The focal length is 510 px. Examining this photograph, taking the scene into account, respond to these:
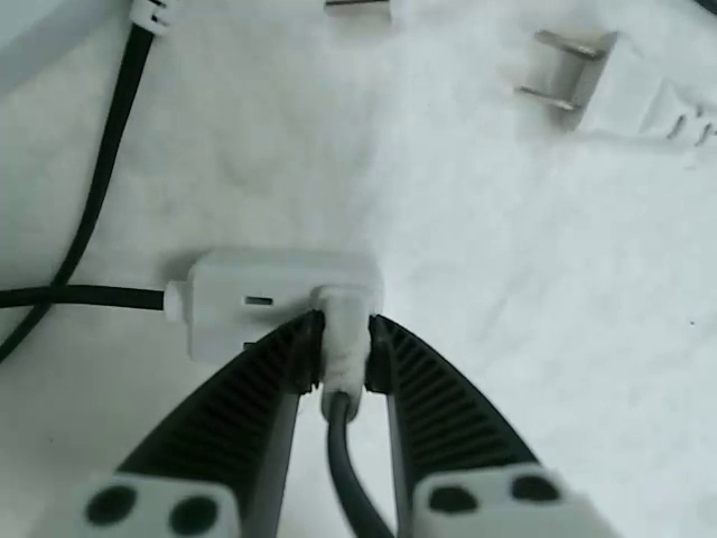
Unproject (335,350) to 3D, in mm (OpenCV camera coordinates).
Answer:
(-4, 21, 122)

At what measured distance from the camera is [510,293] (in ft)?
0.440

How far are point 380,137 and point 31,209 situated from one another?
0.089m

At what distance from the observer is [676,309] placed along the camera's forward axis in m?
0.134

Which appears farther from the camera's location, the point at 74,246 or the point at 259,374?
the point at 74,246

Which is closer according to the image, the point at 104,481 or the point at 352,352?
the point at 104,481

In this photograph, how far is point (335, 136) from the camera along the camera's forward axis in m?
0.122

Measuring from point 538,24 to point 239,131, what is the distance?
72 mm

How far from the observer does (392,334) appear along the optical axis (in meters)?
0.123

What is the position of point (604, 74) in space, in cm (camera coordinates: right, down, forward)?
(5.5, -4.1, 11.1)

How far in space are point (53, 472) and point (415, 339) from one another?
0.124 meters

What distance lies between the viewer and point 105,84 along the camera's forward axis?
11.9cm

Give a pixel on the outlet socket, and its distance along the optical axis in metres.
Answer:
(241, 294), 0.134 metres

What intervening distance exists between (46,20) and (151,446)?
90mm

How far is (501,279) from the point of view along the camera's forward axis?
13.3cm

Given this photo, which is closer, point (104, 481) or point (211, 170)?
point (104, 481)

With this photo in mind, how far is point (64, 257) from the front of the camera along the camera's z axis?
0.135 m

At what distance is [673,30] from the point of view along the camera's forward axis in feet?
0.366
